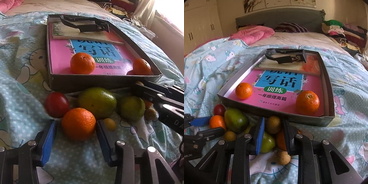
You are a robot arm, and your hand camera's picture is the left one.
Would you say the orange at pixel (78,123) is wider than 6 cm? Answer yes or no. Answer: No
